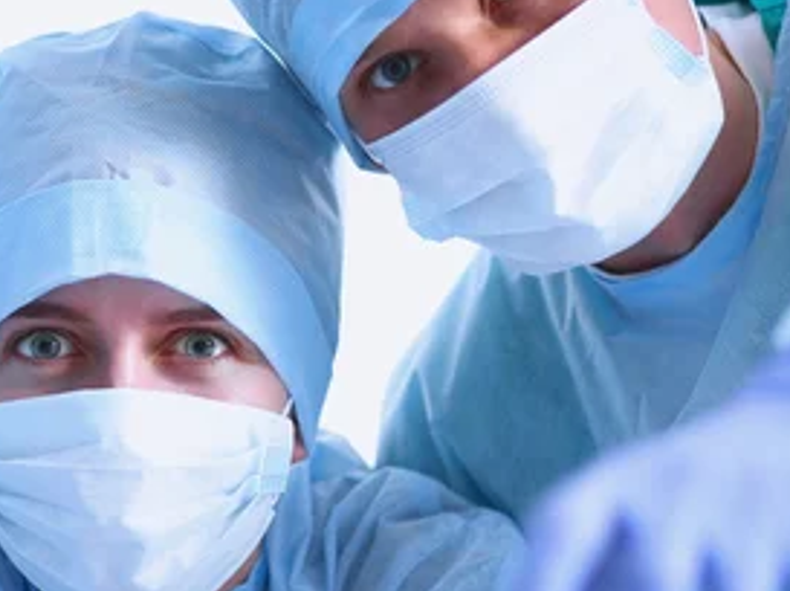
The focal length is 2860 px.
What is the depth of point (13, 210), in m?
1.324
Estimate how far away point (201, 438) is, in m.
1.256
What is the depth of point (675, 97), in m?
1.265
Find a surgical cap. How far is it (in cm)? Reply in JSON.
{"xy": [146, 192], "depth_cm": 130.3}
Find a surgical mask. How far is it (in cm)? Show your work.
Pixel: (565, 137)
Edges: (412, 224), (707, 56)
Size in the image = sqrt((707 - 412)^2 + (224 - 56)^2) = 339 px
Physical size ≈ 15.0 cm
Distance from the camera = focal length * physical size / size in the image = 2860 * 15.0 / 339 = 126.5 cm
